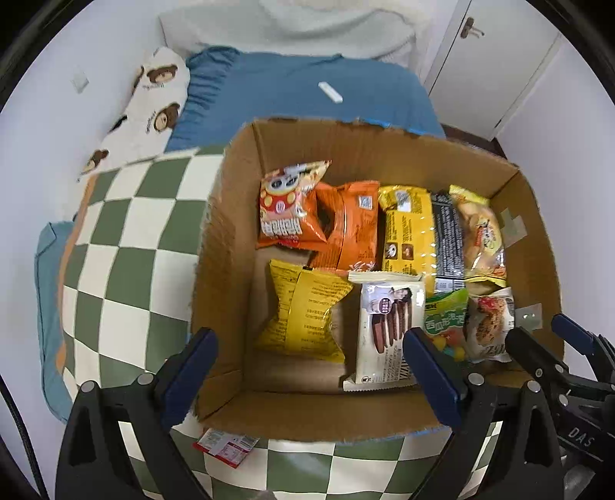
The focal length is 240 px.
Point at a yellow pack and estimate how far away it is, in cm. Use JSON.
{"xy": [300, 330], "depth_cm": 18.7}
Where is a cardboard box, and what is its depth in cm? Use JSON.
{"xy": [255, 393], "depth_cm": 19.2}
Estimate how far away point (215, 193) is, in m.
0.161
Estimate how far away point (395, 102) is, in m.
0.819
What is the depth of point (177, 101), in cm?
72.5
